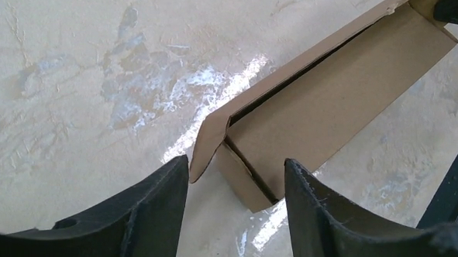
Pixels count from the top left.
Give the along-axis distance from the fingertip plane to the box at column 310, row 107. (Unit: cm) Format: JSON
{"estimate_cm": 4.3}
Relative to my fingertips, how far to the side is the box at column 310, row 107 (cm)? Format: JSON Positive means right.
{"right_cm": 4.3}
